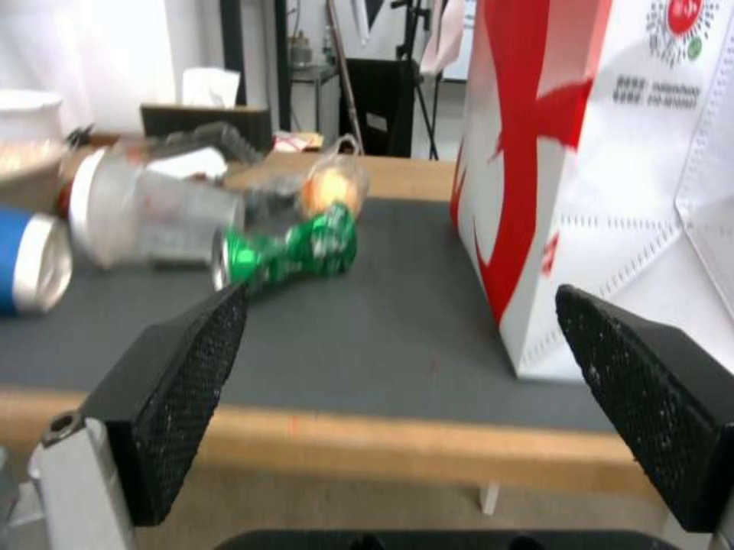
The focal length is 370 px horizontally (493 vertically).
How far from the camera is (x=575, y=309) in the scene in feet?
0.354

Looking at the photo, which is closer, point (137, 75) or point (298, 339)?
point (298, 339)

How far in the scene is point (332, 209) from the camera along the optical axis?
15.05 inches

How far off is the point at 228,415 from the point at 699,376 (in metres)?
0.235

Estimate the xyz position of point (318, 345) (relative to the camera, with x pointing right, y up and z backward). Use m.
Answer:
(-0.041, -0.043, -0.303)

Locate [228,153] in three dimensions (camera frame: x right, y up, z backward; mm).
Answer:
(-230, 149, -608)

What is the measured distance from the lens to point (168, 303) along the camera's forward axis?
13.51 inches

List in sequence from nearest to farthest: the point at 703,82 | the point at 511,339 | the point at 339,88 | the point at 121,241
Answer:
the point at 703,82
the point at 511,339
the point at 121,241
the point at 339,88

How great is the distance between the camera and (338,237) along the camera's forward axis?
1.228 ft

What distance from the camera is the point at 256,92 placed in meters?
1.203

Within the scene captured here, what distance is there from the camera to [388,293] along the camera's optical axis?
371 mm

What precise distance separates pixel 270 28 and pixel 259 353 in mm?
1254

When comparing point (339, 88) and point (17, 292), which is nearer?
point (17, 292)

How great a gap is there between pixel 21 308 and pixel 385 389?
31.3 cm

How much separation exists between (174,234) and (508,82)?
1.057 feet

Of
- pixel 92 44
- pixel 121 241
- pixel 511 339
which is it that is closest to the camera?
pixel 511 339

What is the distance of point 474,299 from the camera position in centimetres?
36.6

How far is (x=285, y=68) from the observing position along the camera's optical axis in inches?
55.32

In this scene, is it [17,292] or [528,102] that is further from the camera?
[17,292]

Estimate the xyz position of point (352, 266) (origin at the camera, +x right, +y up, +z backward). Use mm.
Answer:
(-18, 7, -415)

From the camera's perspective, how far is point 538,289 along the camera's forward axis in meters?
0.244

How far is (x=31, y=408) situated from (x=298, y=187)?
32.0 cm

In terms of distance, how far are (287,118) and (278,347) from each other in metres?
1.307
